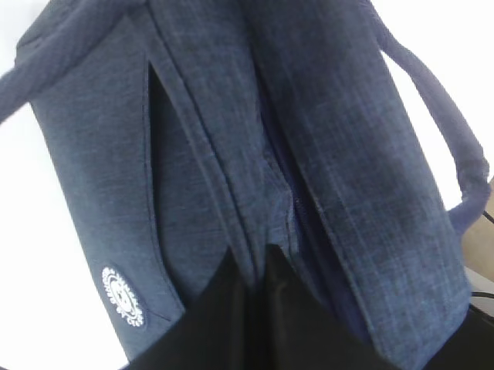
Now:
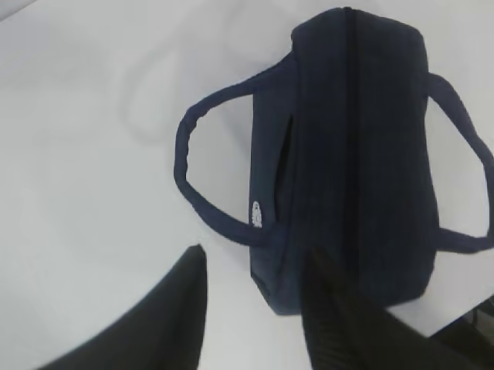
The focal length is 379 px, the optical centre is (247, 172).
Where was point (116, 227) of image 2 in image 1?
out of view
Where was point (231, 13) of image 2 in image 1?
out of view
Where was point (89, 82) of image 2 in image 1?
out of view
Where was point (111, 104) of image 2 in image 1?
out of view
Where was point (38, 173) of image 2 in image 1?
out of view
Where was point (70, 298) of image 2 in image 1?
out of view
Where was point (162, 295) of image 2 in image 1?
on the gripper
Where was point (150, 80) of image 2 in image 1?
out of view
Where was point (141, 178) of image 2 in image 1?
out of view
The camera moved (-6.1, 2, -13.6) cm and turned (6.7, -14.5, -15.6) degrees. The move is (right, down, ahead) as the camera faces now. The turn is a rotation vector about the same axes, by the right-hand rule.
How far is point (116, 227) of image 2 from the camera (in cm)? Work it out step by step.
Same point in image 1: out of view, so can't triangulate
Depth ≈ 41.9 cm
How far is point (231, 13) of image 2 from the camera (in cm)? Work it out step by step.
Same point in image 1: out of view, so can't triangulate
Depth ≈ 44.7 cm
